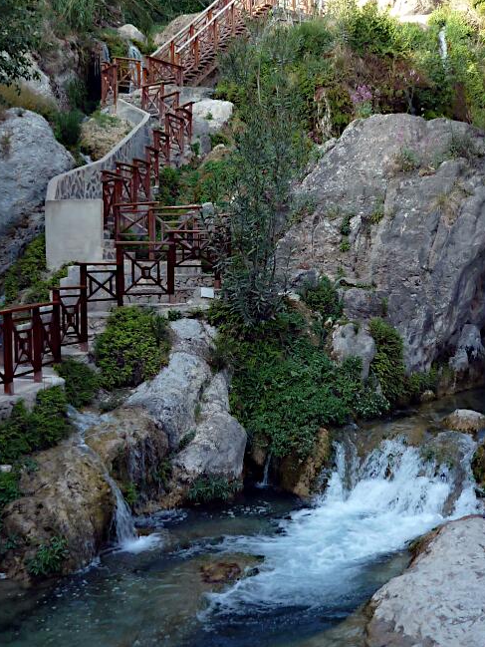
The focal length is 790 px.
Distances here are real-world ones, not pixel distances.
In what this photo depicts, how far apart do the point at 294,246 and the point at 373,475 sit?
21.4ft

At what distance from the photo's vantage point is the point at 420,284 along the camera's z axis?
53.0ft

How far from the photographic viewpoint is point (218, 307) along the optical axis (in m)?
14.5

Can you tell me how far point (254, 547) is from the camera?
10372 millimetres

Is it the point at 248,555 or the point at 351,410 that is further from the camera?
the point at 351,410

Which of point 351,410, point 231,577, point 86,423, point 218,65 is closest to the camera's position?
point 231,577

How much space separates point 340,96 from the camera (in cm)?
2143

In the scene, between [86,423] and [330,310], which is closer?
[86,423]

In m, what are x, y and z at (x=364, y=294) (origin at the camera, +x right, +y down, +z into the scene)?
(2.52, -0.59, 16.09)

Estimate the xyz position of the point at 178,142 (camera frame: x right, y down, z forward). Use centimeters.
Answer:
(-171, -491, 2150)

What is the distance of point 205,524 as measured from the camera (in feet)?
36.6

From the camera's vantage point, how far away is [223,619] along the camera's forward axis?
8402mm

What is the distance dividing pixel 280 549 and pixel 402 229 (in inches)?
336

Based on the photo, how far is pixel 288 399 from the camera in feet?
44.6

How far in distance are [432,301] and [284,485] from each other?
5.62 m

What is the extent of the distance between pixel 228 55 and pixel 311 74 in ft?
7.57

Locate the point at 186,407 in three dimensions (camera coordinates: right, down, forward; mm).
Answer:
(-862, 1309, 12555)

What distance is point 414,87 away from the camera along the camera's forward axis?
71.9ft

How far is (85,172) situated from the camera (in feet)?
57.5

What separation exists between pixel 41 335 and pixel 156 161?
9.49m

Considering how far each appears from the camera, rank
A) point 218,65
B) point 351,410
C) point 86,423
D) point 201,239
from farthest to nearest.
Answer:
point 218,65 > point 201,239 > point 351,410 > point 86,423

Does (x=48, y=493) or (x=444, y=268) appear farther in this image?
(x=444, y=268)

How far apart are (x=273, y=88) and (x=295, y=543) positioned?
12.0 meters
